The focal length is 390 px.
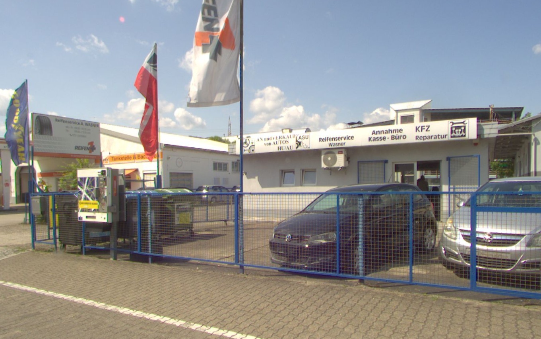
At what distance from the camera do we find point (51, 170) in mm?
37016

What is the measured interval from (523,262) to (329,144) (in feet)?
32.6

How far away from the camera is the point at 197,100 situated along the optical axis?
606 centimetres

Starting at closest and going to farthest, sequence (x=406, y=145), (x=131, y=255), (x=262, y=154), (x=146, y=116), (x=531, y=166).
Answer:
1. (x=131, y=255)
2. (x=146, y=116)
3. (x=406, y=145)
4. (x=262, y=154)
5. (x=531, y=166)

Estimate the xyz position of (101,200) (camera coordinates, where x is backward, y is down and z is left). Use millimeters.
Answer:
(-7455, 584, 3290)

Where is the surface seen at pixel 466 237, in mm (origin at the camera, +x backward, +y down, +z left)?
(-5623, 927, -2778)

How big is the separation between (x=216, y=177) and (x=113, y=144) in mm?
9351

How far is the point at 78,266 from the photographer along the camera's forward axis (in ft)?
22.4

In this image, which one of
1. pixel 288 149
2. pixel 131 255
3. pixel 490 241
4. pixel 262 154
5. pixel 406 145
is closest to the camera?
pixel 490 241

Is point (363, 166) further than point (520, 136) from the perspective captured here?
No

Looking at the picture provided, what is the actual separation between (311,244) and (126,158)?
29.2 m

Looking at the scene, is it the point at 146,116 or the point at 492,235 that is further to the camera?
the point at 146,116

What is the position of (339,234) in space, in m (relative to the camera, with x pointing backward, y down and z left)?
(-5.42, 0.87, -0.95)

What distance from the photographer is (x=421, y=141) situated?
43.3 ft

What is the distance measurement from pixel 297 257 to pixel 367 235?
1.42 metres

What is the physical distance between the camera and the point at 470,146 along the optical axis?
13.1 metres

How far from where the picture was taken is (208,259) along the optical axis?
7835mm

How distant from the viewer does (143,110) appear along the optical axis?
12966 mm

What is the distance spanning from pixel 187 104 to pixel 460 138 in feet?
32.2

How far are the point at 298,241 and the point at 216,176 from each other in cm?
3042

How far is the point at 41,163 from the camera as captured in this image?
37967 millimetres

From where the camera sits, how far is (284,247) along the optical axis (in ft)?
19.4
